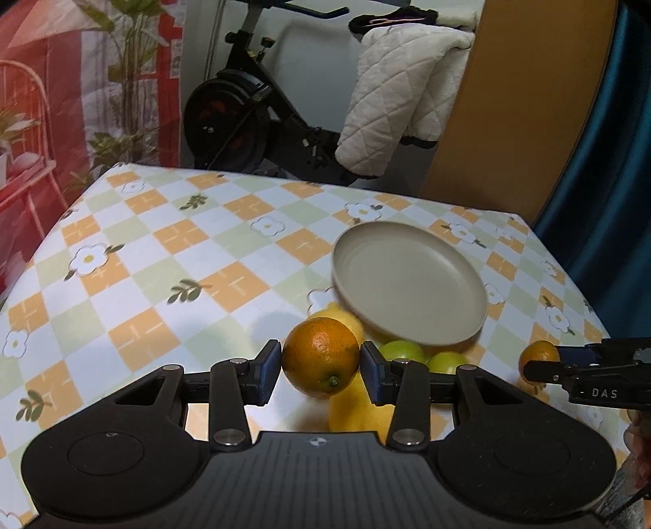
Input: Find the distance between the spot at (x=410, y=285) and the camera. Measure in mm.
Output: 352 millimeters
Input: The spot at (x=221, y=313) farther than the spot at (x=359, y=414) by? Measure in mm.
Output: 98 millimeters
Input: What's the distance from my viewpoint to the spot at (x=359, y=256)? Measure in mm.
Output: 369 millimeters
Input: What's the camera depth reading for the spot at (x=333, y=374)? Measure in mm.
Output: 139 millimeters
